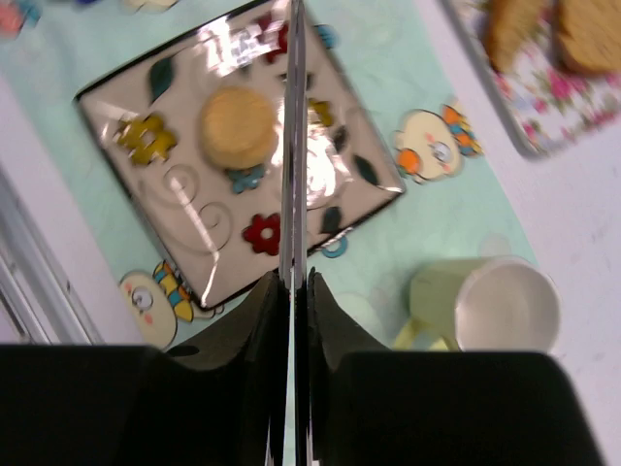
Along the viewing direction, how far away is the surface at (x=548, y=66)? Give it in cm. 38.2 cm
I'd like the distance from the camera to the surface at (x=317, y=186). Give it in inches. 13.5 in
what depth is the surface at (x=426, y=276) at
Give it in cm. 31.9 cm
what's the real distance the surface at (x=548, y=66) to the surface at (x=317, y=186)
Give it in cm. 27.1 cm
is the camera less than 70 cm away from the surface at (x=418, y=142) yes
